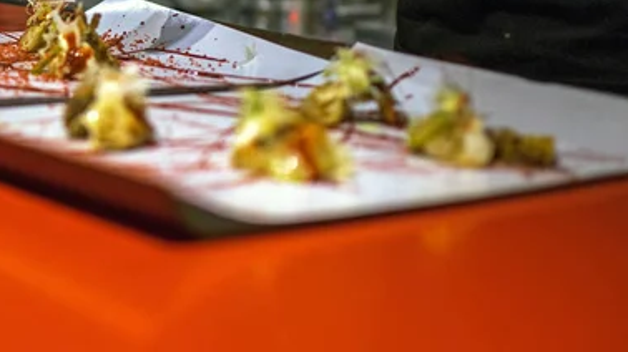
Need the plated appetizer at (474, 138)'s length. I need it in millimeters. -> 85 mm
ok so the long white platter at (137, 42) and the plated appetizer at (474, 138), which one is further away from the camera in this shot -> The long white platter
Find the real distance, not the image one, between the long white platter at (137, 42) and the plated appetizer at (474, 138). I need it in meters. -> 0.432 m
